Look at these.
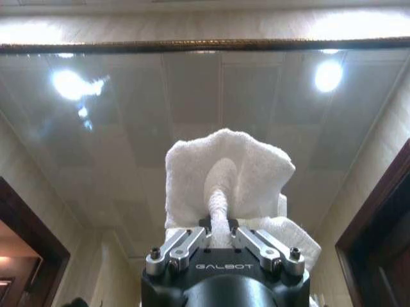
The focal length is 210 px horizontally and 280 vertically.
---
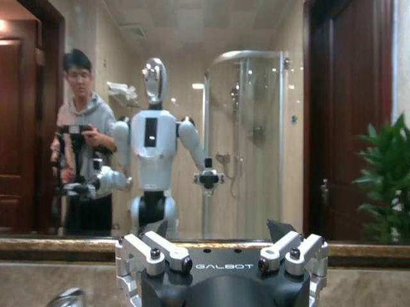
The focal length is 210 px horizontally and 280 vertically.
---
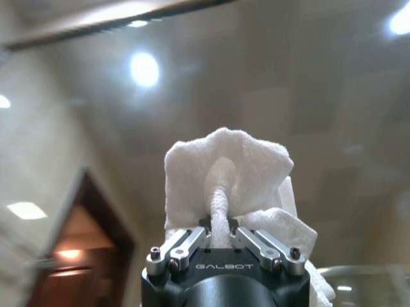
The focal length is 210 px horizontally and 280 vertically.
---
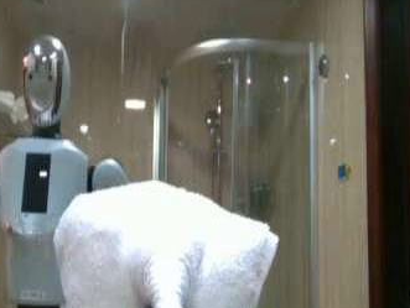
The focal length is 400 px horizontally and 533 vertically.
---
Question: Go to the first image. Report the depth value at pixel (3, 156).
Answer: 115.2 centimetres, roughly.

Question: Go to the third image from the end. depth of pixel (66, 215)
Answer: About 119.9 centimetres from the camera.

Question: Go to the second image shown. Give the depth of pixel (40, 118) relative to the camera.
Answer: Looks like 145.2 centimetres.

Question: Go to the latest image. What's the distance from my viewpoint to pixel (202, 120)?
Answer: About 224.5 centimetres from the camera.

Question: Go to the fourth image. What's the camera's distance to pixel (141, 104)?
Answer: The camera is 223.3 centimetres from pixel (141, 104).

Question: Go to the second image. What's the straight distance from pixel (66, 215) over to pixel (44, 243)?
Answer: I get 97.3 centimetres.

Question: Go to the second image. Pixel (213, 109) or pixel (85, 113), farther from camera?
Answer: Pixel (213, 109) sits farther back.

